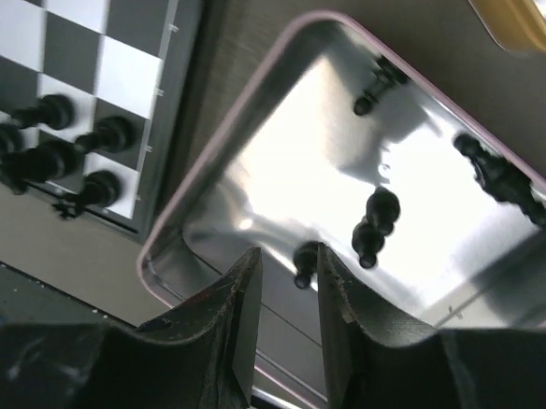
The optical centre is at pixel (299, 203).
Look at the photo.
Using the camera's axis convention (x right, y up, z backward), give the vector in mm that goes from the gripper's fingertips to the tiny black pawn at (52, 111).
(-140, 74, -63)

